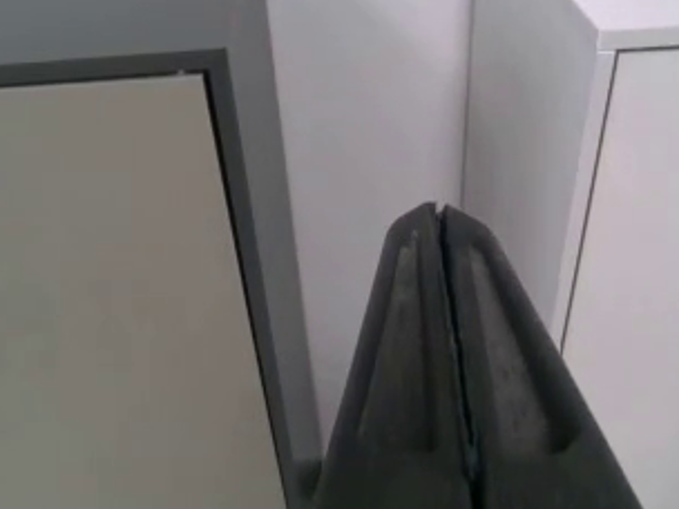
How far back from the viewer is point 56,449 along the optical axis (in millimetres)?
503

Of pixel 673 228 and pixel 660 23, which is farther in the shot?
pixel 673 228

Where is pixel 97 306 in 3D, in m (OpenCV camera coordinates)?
(-0.138, 0.030, 0.424)

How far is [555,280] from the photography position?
42.6 centimetres

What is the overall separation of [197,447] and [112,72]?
28.0 centimetres

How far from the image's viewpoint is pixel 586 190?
0.382 m

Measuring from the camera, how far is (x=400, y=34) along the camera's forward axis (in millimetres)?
611

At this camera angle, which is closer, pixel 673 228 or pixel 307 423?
pixel 673 228

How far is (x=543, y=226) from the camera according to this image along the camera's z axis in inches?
17.39

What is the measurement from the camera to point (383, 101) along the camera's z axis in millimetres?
649

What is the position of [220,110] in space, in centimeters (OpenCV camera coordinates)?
(-5.6, -6.9, 35.2)

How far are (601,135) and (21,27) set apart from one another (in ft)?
0.960

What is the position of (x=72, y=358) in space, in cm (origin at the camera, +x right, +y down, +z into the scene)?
(-16.1, 6.3, 44.8)

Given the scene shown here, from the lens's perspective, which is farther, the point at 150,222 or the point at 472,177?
the point at 472,177

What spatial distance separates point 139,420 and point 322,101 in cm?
31.6

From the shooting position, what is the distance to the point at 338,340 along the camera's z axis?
2.751ft

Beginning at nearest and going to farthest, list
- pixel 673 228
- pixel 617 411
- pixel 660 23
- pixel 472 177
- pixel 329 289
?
pixel 660 23, pixel 673 228, pixel 617 411, pixel 472 177, pixel 329 289

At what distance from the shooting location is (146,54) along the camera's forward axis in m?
0.333

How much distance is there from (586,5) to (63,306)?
1.067ft

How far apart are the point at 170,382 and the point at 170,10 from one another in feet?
0.746

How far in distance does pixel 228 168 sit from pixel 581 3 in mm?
195

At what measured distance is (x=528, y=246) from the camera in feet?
1.575

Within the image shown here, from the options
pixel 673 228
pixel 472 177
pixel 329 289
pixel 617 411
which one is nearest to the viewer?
pixel 673 228
